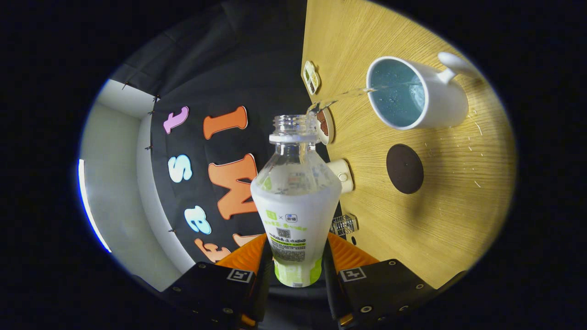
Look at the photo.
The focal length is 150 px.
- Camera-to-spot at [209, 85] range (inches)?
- 30.1 in.
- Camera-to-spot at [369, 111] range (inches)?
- 11.3 in.
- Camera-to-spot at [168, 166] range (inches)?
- 31.2 in.
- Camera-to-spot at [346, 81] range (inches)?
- 13.0 in.
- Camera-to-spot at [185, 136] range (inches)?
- 30.7 in.
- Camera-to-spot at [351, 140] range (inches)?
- 16.9 in.
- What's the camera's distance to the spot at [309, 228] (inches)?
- 3.4 in.
